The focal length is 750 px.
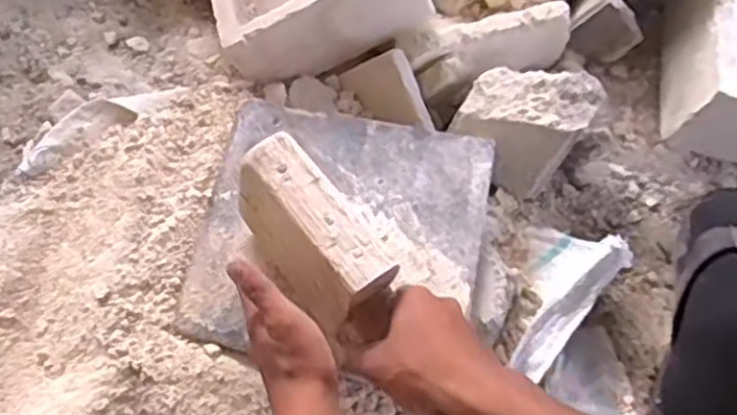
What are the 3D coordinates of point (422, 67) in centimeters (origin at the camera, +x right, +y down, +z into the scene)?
(4.8, -14.2, 79.0)

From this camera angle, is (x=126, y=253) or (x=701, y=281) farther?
(x=701, y=281)

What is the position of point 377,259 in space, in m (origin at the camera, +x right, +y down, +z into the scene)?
(0.003, 0.038, 0.567)

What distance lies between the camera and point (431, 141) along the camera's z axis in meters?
0.742

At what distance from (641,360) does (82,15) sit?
67.6cm

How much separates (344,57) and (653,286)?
37.2 centimetres

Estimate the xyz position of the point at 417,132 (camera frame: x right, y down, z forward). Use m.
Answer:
(0.041, -0.072, 0.747)

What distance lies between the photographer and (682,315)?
75.5 centimetres

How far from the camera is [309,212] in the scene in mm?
574

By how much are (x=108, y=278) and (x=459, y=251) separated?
310 millimetres

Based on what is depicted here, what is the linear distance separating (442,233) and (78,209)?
34.2 centimetres

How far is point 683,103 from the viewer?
2.791 feet

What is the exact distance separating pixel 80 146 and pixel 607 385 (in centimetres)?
54.0

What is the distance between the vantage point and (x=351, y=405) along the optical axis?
65.1 centimetres

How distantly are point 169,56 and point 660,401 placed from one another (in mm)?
577

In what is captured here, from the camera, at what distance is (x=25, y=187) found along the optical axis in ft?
2.308

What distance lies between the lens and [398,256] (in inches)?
27.25

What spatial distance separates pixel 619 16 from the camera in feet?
2.776

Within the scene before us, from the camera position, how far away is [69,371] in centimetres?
61.4
